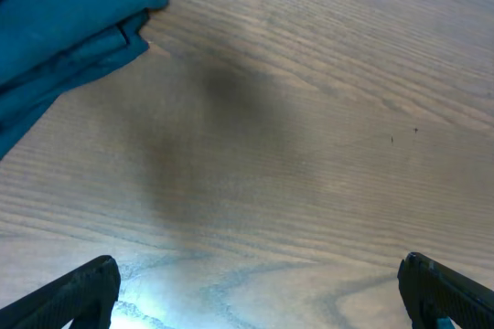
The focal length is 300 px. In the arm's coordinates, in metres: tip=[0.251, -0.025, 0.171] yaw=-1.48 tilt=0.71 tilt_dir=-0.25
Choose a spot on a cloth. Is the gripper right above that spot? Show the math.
Cloth: pixel (45, 45)
Going straight down, the gripper lands at: (200, 242)
Offset right in the picture ≈ -0.123 m
Offset up in the picture ≈ 0.139 m
Picture right, in the arm's axes = (cos(yaw), sin(yaw)) = (cos(-1.48), sin(-1.48)) = (0.091, -0.996)
Picture up, in the arm's axes = (-sin(yaw), cos(yaw)) = (0.996, 0.091)
Move = offset right × picture right + offset up × picture up = -0.123 × (0.091, -0.996) + 0.139 × (0.996, 0.091) = (0.127, 0.135) m
Target = tip + move = (0.251, -0.025) + (0.127, 0.135) = (0.378, 0.110) m
Distance to move = √(0.127² + 0.135²) = 0.185 m
Lined up (within 0.02 m)? 0.185 ≥ 0.02, so no
